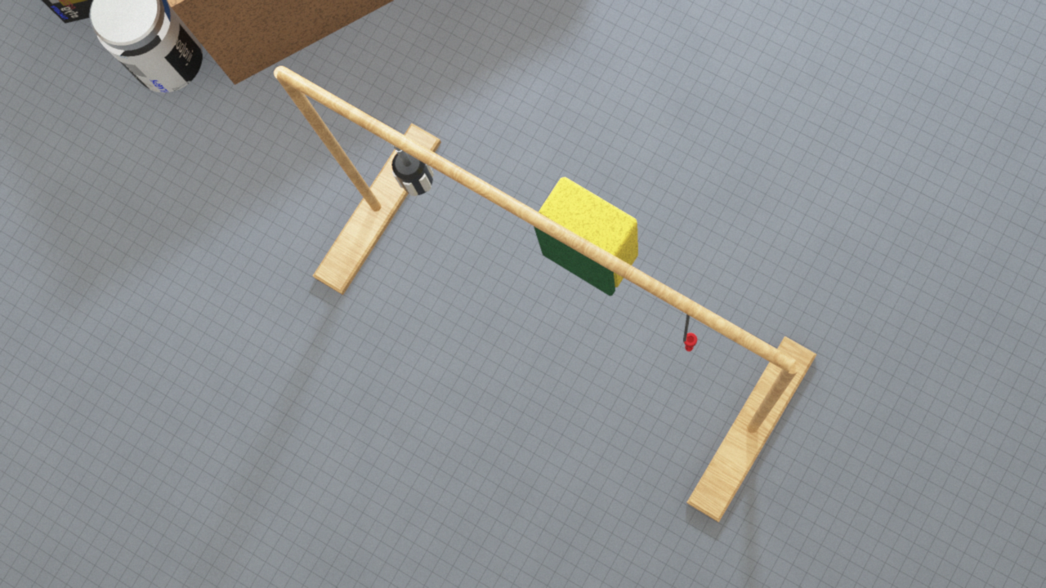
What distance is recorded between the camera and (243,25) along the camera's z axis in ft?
3.78

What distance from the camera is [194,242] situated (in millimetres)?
1210

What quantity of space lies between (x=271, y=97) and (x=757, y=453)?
1.741ft

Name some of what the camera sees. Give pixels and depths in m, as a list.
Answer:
- jar (148, 42): 1.144 m

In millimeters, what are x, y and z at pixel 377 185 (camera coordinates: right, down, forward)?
(-126, -94, 1193)

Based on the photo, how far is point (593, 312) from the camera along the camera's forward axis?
116.5 centimetres

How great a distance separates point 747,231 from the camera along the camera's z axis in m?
1.17

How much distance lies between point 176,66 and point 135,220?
142 millimetres

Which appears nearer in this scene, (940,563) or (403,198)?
(940,563)

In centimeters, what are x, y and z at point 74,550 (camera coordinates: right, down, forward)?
(-38.0, 21.7, 116.1)

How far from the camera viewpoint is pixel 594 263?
856 mm

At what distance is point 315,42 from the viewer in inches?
48.78

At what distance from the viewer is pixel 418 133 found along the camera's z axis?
1200 millimetres

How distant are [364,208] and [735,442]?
0.37 m

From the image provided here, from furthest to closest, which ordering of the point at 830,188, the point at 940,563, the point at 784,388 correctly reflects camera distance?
the point at 830,188 > the point at 940,563 > the point at 784,388

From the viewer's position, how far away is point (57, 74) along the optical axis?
1256 millimetres

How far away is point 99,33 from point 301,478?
0.41 m

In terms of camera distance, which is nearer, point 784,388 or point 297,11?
point 784,388
